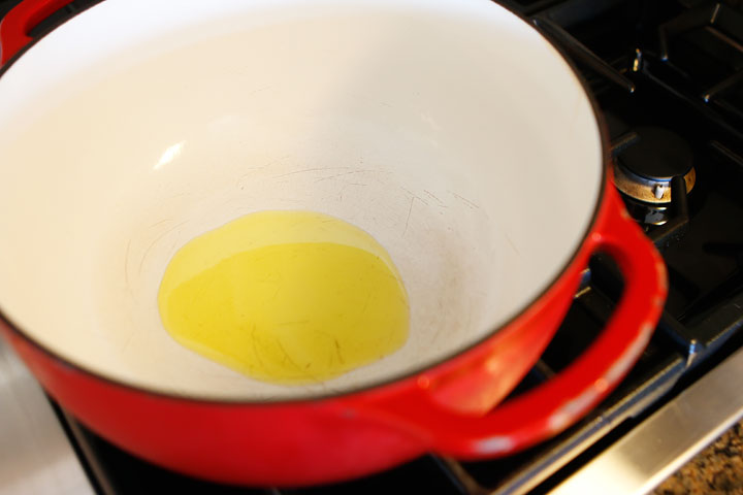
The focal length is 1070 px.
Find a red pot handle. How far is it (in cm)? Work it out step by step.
Location: (568, 383)
Opposite edges: (450, 455), (665, 265)
Size in pixels = sqrt((665 - 450)^2 + (455 - 265)^2) = 287 px
Physical size ≈ 11.5 cm
Distance = focal length * physical size / size in pixels = 1070 * 11.5 / 287 = 42.9 cm
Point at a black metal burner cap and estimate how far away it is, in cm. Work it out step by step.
Location: (653, 165)
Opposite edges: (615, 184), (689, 146)
Size in pixels = sqrt((689 - 615)^2 + (184 - 146)^2) = 83 px
Physical size ≈ 4.7 cm
Distance = focal length * physical size / size in pixels = 1070 * 4.7 / 83 = 60.6 cm
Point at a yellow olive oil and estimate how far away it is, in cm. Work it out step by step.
Location: (286, 297)
Opposite edges: (160, 289), (408, 305)
Size in pixels = sqrt((408 - 160)^2 + (305 - 289)^2) = 249 px
Physical size ≈ 13.8 cm
Distance = focal length * physical size / size in pixels = 1070 * 13.8 / 249 = 59.3 cm
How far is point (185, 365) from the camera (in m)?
0.560
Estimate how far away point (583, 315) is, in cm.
55.3
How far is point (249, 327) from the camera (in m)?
0.578
